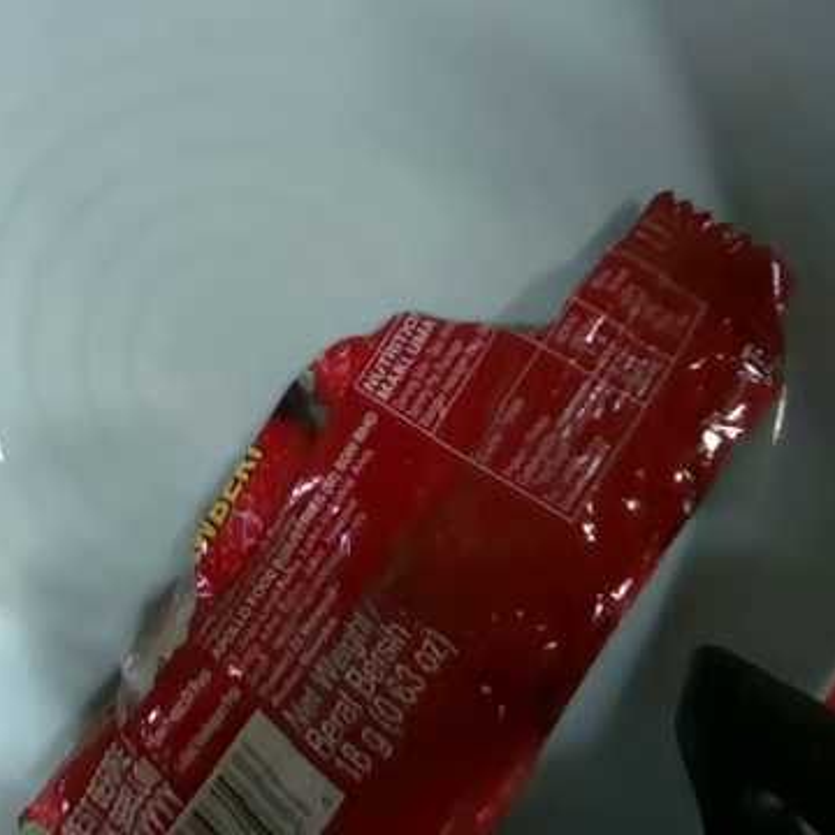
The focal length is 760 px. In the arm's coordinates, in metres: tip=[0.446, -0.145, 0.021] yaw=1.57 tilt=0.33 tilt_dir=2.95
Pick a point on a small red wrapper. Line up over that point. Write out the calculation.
Small red wrapper: at (485, 557)
Spot straight below the gripper: (318, 672)
Error right in the image: about 0.022 m
Error up in the image: about 0.015 m
Image right, in the arm's axes = (cos(yaw), sin(yaw)) = (cos(1.57), sin(1.57)) = (0.001, 1.000)
Image up, in the arm's axes = (-sin(yaw), cos(yaw)) = (-1.000, 0.001)
Move = error right * image right + error up * image up = 0.022 * (0.001, 1.000) + 0.015 * (-1.000, 0.001) = (-0.015, 0.022) m
Goal = tip + move = (0.446, -0.145) + (-0.015, 0.022) = (0.431, -0.123) m
Length of the move = sqrt((-0.015)^2 + 0.022^2) = 0.027 m
Lined up already (within 0.02 m)? 0.027 >= 0.02, so no
